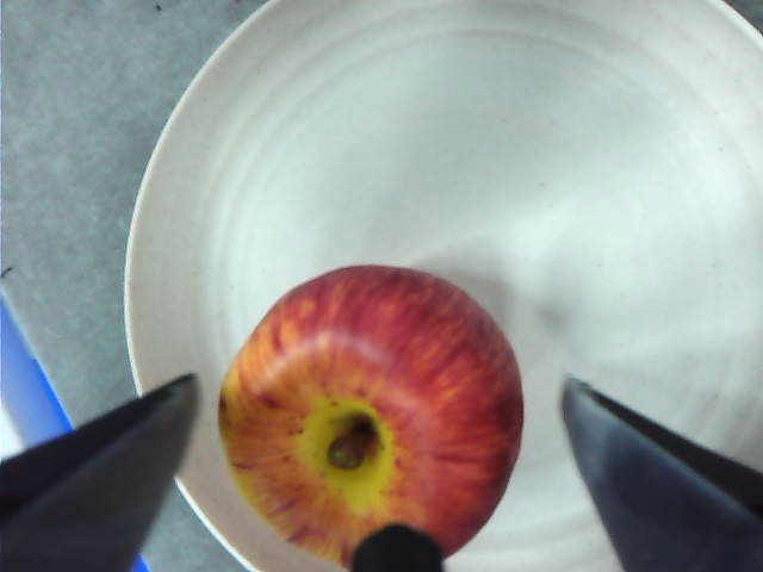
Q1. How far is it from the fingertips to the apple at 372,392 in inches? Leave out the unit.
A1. 1.0

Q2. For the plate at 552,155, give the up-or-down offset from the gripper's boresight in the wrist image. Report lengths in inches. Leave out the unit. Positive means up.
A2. 2.0

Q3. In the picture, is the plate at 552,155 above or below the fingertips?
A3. above

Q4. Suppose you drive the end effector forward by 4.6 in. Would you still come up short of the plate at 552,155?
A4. nope

